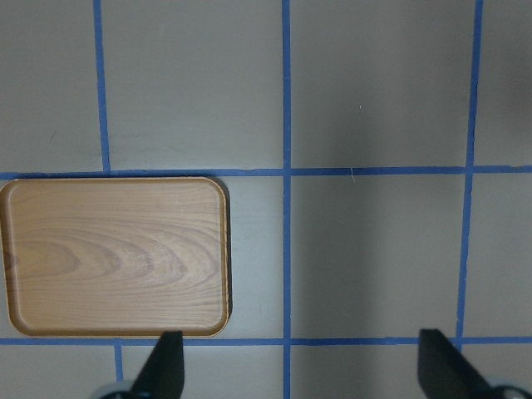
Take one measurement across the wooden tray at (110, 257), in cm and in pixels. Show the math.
Real size ≈ 22.3 cm
Edges: (114, 179), (115, 335)
Size in the image = sqrt((115 - 114)^2 + (335 - 179)^2) = 156 px
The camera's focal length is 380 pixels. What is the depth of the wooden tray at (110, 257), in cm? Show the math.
Depth = focal length * real size / size in the image = 380 * 22.3 / 156 = 54.3 cm
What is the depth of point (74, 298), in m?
0.541
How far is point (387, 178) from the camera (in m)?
0.517
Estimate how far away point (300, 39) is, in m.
0.496
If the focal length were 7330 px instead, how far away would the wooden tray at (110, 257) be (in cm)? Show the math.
Depth = focal length * real size / size in the image = 7330 * 22.3 / 156 = 1047.8 cm
